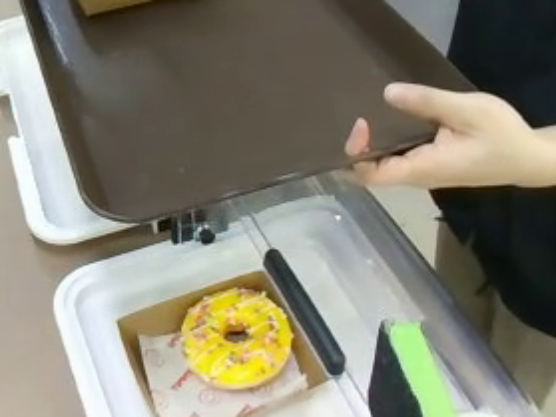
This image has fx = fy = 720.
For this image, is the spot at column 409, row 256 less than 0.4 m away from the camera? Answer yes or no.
no
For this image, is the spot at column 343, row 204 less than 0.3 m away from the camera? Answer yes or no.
no
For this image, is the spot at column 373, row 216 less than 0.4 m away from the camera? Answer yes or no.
no
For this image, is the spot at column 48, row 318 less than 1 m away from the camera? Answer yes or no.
yes
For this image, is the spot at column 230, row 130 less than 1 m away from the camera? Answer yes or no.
yes
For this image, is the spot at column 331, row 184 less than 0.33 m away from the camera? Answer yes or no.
no
